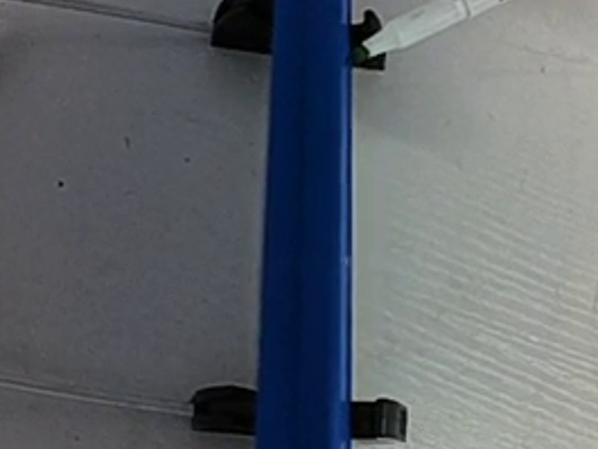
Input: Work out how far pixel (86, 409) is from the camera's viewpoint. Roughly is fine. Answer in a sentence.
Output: The range from the camera to pixel (86, 409) is 10 inches.
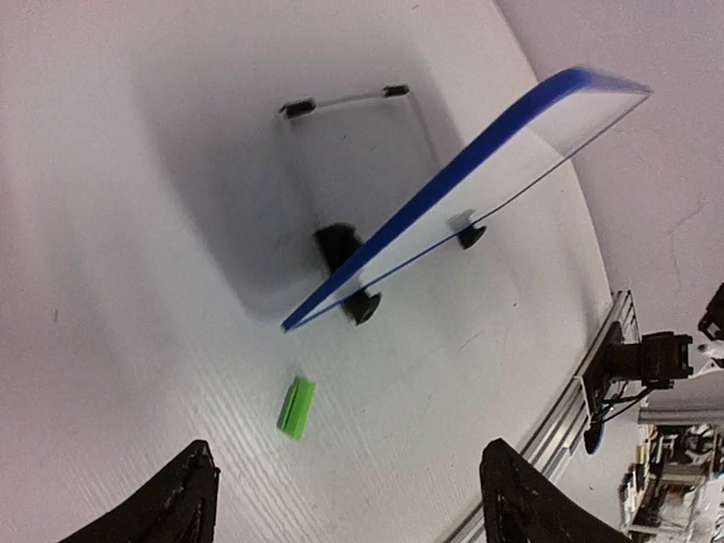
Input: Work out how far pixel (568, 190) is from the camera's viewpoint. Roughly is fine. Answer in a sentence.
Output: The range from the camera to pixel (568, 190) is 23 inches.
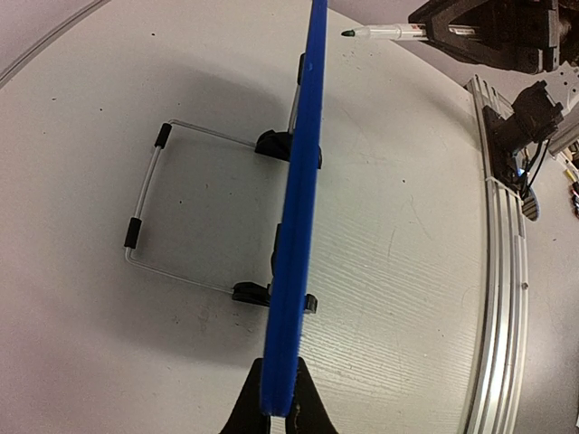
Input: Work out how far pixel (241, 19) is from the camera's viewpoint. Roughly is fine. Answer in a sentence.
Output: The range from the camera to pixel (241, 19) is 17 inches.
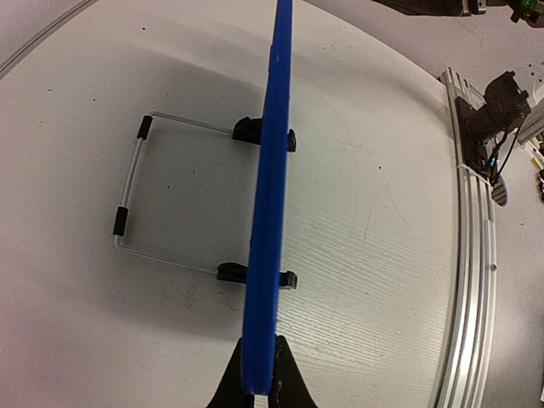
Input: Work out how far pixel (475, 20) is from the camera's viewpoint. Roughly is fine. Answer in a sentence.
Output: The range from the camera to pixel (475, 20) is 17 inches.
